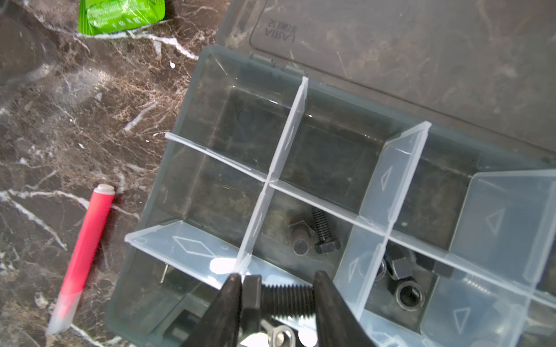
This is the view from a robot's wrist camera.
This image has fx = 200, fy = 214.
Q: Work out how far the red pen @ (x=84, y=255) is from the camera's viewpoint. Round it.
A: about 18 centimeters
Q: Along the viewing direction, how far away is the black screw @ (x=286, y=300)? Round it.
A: about 9 centimeters
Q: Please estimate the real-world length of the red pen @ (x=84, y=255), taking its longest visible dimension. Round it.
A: about 14 centimeters
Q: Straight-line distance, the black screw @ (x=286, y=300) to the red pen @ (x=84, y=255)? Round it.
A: about 21 centimeters
